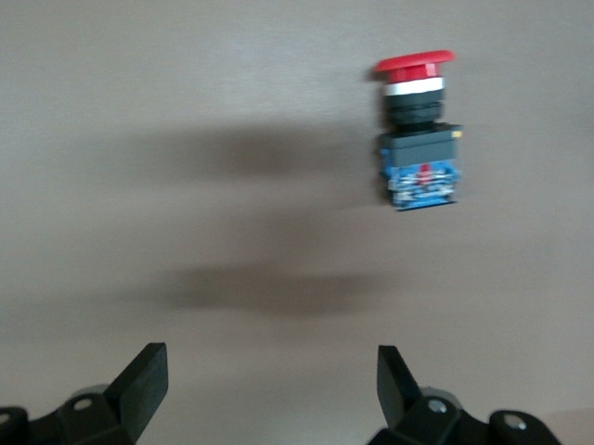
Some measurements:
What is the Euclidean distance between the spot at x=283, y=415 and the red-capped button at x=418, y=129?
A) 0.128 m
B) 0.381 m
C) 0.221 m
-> C
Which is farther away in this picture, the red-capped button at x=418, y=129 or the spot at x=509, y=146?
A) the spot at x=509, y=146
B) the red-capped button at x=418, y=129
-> A
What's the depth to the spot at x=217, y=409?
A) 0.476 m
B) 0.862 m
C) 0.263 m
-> C
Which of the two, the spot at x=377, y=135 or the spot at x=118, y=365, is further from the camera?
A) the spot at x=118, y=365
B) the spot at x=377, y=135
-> A
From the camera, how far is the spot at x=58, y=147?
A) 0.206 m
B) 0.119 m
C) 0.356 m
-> A
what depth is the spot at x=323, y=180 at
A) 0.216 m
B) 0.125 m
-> A
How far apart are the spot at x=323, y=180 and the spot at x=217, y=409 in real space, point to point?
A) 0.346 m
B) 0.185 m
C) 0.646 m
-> B
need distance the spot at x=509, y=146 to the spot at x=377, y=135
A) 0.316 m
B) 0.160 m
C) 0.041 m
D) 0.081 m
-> D
